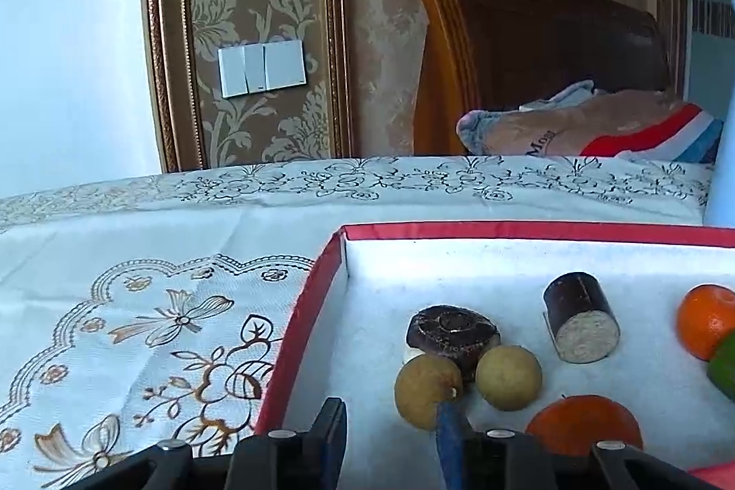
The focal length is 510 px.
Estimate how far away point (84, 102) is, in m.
0.679
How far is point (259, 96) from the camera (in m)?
0.859
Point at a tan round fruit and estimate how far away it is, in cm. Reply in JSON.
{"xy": [428, 380], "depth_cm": 19.5}
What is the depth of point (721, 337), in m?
0.214
